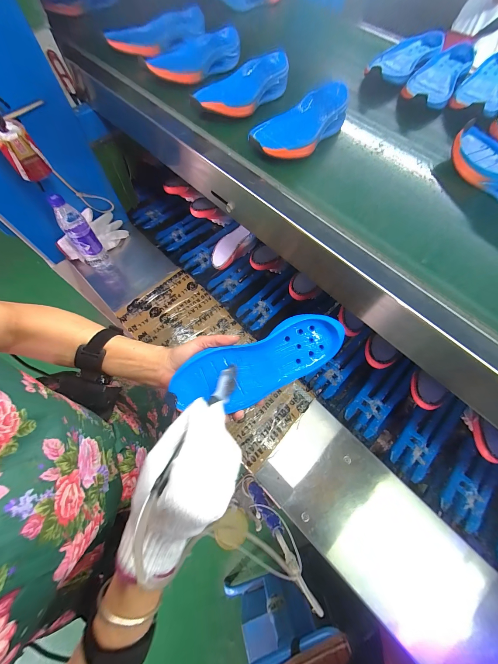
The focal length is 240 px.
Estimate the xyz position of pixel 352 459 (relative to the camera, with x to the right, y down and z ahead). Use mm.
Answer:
(247, 303, 578)

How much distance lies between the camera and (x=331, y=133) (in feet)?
1.457

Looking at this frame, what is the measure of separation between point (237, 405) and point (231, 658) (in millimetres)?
1332

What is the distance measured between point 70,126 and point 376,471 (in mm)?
1096

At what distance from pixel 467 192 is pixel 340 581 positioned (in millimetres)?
1275

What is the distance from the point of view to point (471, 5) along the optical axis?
0.775 metres

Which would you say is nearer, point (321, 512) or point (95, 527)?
point (95, 527)

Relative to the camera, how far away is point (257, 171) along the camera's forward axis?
0.403m

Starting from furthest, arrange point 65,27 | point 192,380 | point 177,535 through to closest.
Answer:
point 65,27 > point 192,380 > point 177,535

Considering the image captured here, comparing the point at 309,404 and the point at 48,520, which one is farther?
the point at 309,404

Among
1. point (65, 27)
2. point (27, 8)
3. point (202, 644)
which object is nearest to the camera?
point (27, 8)

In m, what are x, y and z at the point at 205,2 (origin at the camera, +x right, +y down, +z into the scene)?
(-0.114, -0.864, 0.637)

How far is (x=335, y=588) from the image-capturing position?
35.39 inches

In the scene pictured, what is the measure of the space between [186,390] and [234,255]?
57.2 centimetres

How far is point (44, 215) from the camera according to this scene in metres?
0.653

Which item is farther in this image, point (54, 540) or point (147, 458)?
point (147, 458)

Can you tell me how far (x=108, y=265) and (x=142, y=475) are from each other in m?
0.727

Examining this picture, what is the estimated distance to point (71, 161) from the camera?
632 mm

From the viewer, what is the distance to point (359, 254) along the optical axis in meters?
0.338

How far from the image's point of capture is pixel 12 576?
15.2cm

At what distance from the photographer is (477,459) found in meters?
0.621

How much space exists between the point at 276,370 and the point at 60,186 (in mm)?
749

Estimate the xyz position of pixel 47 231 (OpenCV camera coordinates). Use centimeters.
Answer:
(-57.0, -28.3, 68.7)
